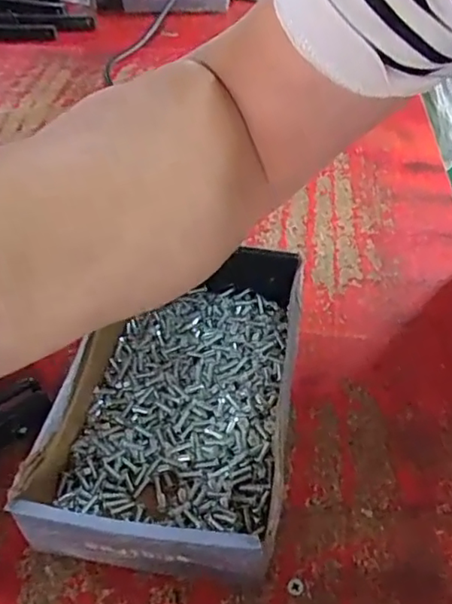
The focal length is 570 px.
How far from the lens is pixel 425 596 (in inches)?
10.76

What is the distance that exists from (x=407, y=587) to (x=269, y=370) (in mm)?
141

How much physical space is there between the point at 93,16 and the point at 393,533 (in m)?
0.79

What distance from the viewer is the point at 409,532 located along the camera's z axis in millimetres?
296

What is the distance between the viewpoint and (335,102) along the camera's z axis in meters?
0.29

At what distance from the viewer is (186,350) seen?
373 mm

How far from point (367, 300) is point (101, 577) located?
0.26m

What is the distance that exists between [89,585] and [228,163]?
21.7 cm

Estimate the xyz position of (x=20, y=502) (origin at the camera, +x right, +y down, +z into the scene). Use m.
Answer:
(-0.093, 0.091, 0.259)

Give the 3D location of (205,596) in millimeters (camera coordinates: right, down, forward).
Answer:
(-10, 146, 279)

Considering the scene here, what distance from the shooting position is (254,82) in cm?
28.3

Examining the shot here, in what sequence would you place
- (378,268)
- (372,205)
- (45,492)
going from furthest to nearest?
1. (372,205)
2. (378,268)
3. (45,492)

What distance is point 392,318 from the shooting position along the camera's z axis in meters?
0.41

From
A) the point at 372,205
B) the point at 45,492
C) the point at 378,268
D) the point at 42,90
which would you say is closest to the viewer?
the point at 45,492

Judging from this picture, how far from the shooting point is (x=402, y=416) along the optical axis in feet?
1.14

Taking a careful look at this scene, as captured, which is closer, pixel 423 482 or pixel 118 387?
pixel 423 482

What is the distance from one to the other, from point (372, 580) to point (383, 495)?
46mm

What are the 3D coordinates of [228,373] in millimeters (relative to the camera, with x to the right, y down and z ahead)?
(1, 45, 357)

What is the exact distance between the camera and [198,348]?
371mm

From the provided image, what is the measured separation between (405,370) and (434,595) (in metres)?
0.14

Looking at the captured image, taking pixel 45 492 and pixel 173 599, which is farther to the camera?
pixel 45 492

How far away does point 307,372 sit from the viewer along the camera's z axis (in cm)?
37.3

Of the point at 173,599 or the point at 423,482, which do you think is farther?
the point at 423,482
